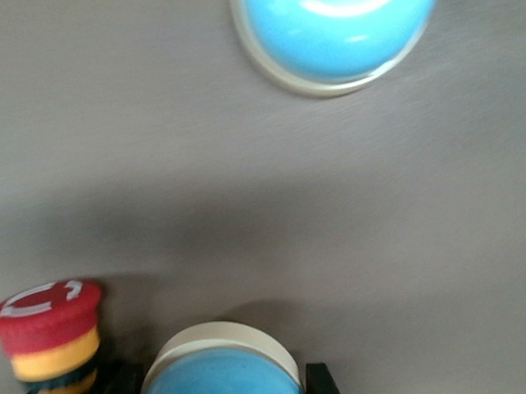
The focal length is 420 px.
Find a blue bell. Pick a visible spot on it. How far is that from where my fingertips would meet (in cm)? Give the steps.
Where the fingertips would meet: at (224, 380), depth ≈ 16.4 cm
Blue bell: at (323, 29), depth ≈ 11.2 cm
Ahead = object depth − fingertip depth = 11.2 − 16.4 = -5.2 cm
Right of the fingertips ≈ 3.0 cm
Down from the fingertips ≈ -11.3 cm
Total distance = √(ahead² + right² + down²) = √((-5.2)² + 3.0² + (-11.3)²) = 12.8 cm
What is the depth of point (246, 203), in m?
0.154
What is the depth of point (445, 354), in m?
0.162
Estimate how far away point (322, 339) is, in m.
0.162
